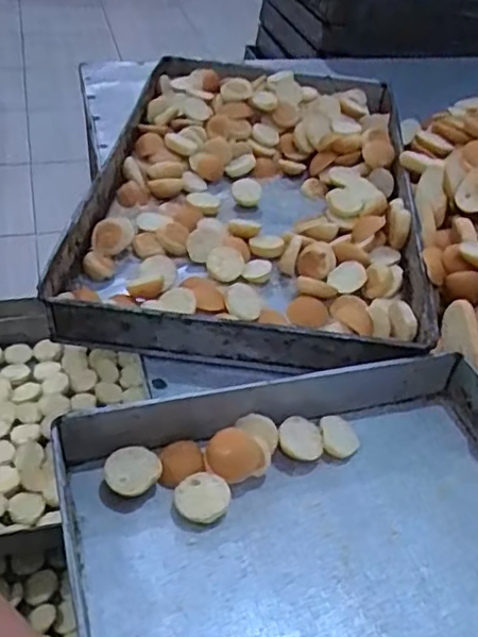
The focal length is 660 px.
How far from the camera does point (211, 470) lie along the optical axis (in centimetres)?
51.8

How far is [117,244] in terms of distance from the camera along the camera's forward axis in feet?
2.401

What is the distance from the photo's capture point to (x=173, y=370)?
62.8 cm

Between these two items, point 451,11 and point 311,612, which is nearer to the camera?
point 311,612

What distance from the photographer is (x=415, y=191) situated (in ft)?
2.539

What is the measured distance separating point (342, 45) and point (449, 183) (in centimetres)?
73.5

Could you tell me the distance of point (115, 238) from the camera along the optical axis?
0.730 meters

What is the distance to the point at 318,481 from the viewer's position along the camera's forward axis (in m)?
0.536

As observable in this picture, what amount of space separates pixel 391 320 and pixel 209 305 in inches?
7.00

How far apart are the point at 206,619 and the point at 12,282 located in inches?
58.79

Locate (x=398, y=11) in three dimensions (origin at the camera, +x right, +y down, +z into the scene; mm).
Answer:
(316, -606, 1294)

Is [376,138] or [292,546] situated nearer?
[292,546]

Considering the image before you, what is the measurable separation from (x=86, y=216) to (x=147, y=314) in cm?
18.2

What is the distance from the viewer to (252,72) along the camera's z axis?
3.325 feet

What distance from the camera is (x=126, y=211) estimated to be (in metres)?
0.798

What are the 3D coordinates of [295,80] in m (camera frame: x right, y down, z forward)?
(0.085, -0.358, 0.985)

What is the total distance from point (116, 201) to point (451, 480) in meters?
0.502

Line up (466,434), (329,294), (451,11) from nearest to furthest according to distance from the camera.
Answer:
(466,434) → (329,294) → (451,11)

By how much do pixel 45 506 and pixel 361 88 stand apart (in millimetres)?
723

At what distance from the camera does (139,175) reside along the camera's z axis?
832 millimetres

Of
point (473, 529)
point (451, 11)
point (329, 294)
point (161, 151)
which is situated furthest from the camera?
point (451, 11)

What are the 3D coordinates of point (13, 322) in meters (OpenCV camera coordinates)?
(-0.345, 0.006, 1.002)

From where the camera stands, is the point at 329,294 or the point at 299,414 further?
the point at 329,294
